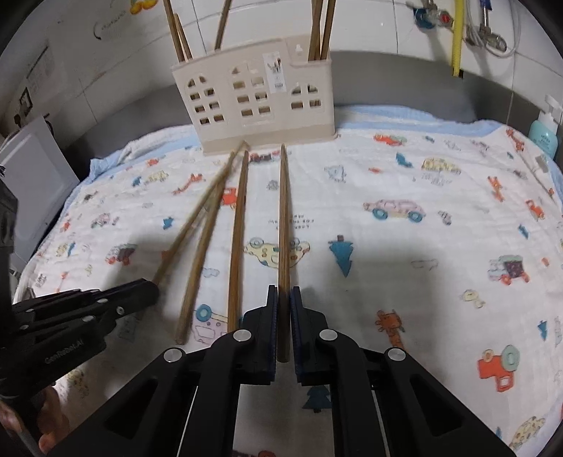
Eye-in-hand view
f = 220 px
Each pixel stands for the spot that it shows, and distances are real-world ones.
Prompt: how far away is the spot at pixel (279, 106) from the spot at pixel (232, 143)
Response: 82 mm

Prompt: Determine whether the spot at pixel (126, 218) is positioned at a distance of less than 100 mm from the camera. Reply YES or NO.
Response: NO

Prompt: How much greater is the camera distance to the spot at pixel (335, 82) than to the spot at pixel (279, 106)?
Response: 65 mm

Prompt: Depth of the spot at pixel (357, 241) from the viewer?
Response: 159 mm

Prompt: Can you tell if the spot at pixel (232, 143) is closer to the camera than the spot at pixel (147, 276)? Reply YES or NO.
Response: NO

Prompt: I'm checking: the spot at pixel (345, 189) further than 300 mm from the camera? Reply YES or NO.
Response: NO

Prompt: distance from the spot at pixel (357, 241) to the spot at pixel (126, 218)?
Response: 269 mm

